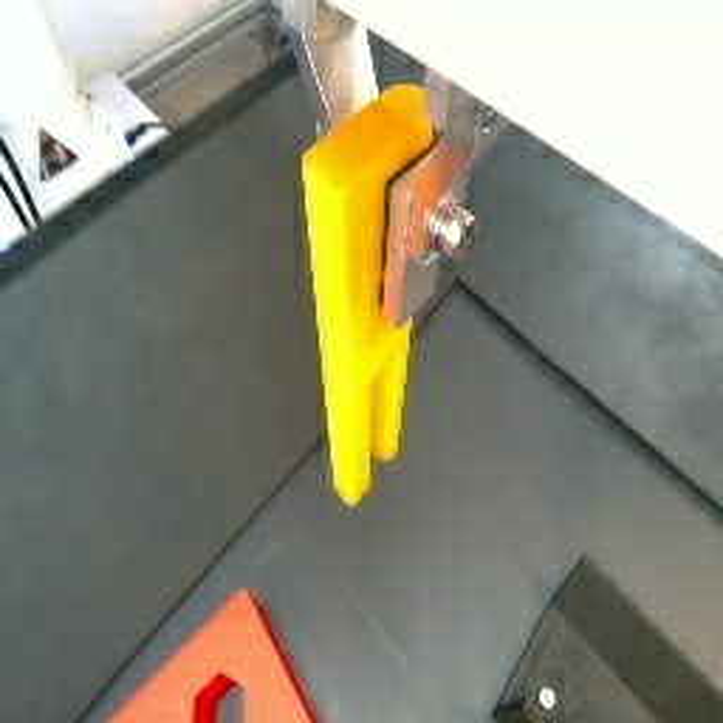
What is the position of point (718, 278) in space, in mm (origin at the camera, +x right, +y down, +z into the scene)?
(301, -53, 360)

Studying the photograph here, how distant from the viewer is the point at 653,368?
0.384m

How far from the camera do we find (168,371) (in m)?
0.329

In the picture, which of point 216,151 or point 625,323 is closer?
point 216,151

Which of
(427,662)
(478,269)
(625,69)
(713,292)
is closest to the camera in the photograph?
(625,69)

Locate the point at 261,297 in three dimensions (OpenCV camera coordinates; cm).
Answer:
(-7.5, -4.1, 36.2)

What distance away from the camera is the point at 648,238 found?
15.11 inches

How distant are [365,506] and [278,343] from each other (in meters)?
0.129

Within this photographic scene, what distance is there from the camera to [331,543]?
0.368 meters

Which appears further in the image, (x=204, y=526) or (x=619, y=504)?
(x=619, y=504)

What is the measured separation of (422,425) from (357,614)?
138 mm

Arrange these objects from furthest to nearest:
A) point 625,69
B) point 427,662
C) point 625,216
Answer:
1. point 625,216
2. point 427,662
3. point 625,69

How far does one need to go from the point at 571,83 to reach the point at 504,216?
15.90 inches

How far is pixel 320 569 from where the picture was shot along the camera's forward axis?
360 millimetres

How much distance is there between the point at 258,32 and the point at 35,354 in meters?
0.718

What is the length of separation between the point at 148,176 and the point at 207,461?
165 millimetres

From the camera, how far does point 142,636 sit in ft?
1.087

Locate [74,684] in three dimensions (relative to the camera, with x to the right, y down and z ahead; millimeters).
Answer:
(-197, 170, 310)

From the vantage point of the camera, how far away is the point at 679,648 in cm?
33.0

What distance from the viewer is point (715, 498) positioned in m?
0.366

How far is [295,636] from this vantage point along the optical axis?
0.339 m

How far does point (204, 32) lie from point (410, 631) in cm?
78.2

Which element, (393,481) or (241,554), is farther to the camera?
(393,481)
